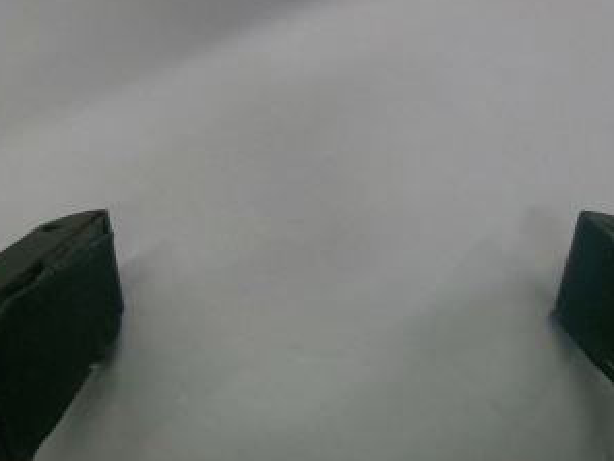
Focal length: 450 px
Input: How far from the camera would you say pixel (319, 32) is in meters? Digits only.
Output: 0.125
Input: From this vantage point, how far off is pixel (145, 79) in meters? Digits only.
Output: 0.119
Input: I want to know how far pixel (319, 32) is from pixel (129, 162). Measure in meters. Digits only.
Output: 0.063
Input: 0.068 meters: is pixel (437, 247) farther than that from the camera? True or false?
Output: true
